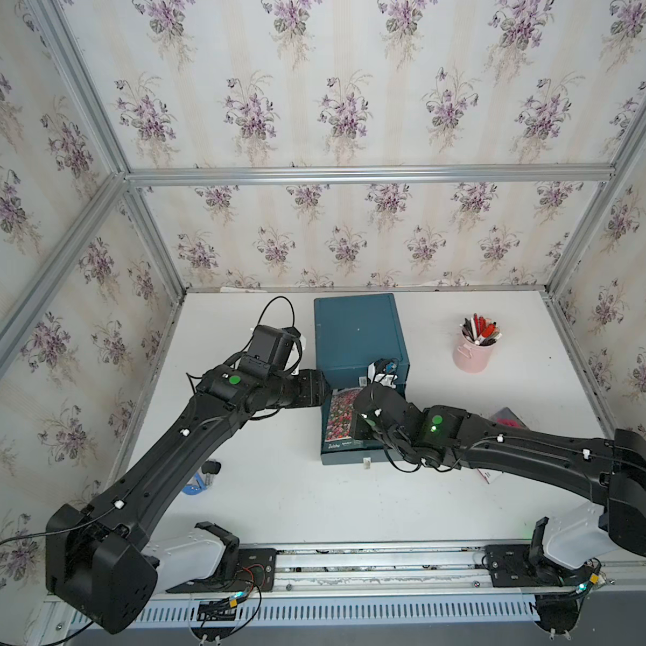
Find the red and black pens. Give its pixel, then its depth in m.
(475, 329), 1.001 m
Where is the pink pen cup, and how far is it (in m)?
(471, 357), 0.973 m
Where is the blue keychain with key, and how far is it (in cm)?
(210, 469), 84.3 cm
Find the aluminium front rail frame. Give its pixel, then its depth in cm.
(384, 585), 73.6 cm
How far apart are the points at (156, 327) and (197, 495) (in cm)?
53.2
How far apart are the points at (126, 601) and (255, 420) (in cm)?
28.9
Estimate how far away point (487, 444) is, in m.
0.513
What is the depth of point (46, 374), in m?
0.741
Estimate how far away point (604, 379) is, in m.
1.050
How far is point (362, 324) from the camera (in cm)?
85.1
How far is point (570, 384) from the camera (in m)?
1.031
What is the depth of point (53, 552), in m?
0.395
